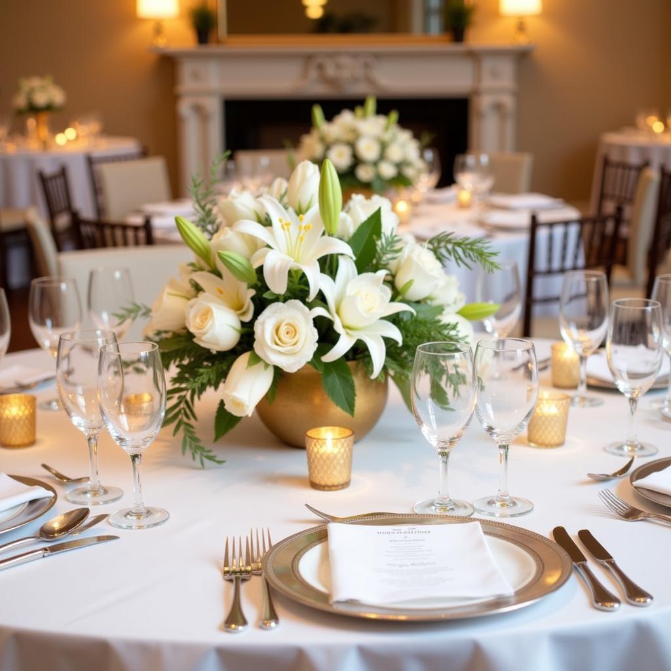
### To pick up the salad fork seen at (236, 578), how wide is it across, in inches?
1.1 inches

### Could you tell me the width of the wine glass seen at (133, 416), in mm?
73 millimetres

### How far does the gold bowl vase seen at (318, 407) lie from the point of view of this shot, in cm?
201.4 centimetres

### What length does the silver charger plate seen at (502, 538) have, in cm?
33.5 centimetres

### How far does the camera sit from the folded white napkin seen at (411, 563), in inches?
65.1 inches

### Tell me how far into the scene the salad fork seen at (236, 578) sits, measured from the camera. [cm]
165.1 centimetres

